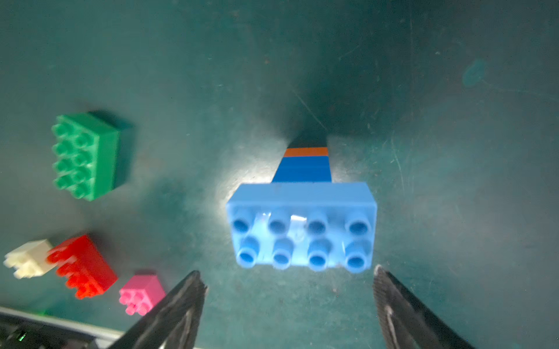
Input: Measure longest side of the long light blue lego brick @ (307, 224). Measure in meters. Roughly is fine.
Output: ~0.06 m
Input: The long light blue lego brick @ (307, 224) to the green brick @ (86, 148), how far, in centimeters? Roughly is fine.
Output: ~20 cm
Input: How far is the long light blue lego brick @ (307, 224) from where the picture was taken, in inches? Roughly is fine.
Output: ~3 in
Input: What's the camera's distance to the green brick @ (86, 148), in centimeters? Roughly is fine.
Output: ~17 cm
